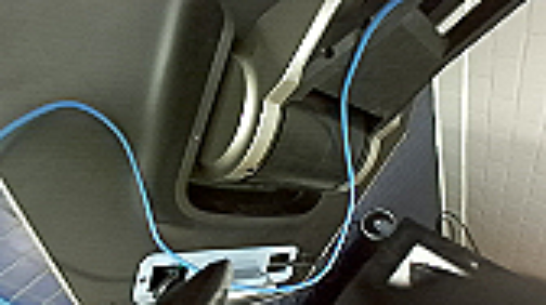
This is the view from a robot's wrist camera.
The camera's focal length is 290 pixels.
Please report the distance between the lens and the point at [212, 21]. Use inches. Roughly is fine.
10
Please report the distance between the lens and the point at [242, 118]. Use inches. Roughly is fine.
9
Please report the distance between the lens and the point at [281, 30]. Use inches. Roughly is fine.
9
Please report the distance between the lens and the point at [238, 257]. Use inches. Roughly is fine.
14
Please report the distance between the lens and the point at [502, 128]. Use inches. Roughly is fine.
42
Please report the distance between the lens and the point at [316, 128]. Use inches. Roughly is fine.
10
